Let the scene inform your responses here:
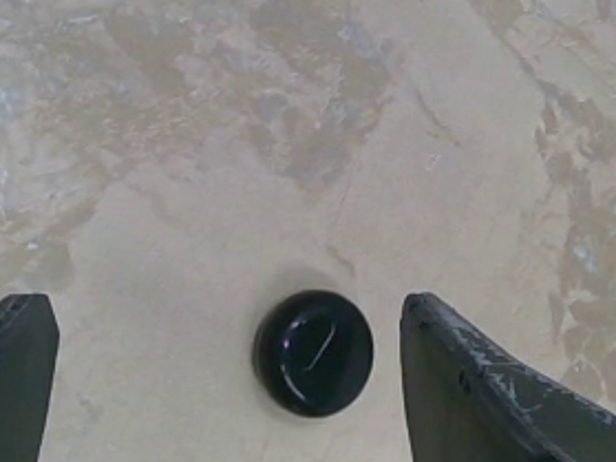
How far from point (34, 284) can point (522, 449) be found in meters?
0.242

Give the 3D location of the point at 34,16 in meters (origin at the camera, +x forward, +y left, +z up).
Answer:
(0.294, 0.097, 0.076)

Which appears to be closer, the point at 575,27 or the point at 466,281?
the point at 466,281

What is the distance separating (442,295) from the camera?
0.389m

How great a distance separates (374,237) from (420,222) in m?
0.026

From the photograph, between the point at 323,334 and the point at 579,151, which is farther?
the point at 579,151

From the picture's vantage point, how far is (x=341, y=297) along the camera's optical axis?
341mm

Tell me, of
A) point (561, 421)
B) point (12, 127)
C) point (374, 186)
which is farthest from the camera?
point (374, 186)

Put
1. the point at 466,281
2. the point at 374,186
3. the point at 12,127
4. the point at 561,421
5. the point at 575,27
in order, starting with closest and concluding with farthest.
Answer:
the point at 561,421, the point at 12,127, the point at 374,186, the point at 466,281, the point at 575,27

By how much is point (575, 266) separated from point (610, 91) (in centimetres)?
9.3

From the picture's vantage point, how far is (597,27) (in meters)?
0.440

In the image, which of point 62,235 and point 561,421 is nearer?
point 561,421

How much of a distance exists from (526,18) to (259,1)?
147 millimetres

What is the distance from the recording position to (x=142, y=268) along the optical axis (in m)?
0.316

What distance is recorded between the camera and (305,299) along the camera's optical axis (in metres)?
0.334

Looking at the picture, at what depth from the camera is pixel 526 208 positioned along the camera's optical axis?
41.5cm

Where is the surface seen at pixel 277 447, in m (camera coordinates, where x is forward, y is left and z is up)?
(0.346, 0.013, -0.085)

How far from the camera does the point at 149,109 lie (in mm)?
316

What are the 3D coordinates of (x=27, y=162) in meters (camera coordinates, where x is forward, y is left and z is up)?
(0.294, 0.098, 0.024)

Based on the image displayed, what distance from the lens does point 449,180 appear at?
1.281 feet

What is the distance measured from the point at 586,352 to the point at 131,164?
0.251 meters

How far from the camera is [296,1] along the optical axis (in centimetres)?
34.9

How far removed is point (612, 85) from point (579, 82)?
0.024 metres
